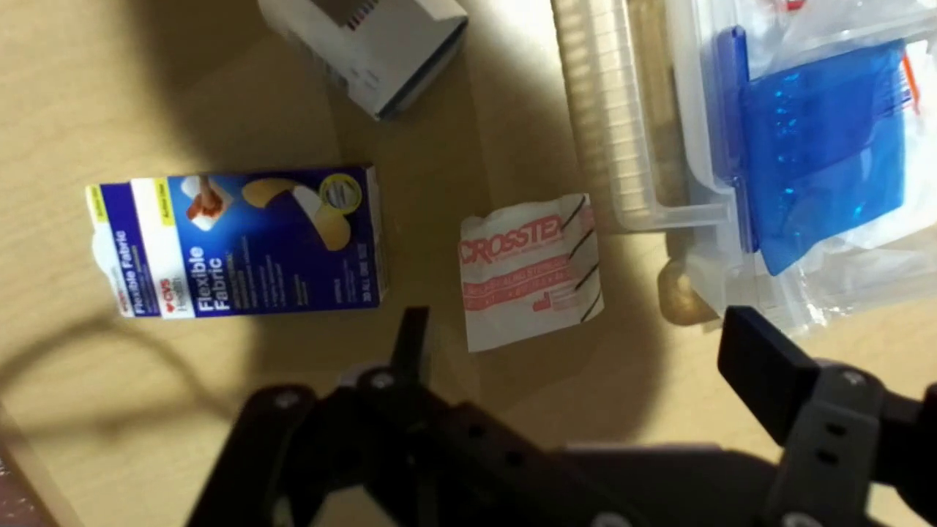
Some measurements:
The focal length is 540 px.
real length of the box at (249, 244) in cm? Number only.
13.7
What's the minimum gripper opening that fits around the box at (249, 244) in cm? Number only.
6.8
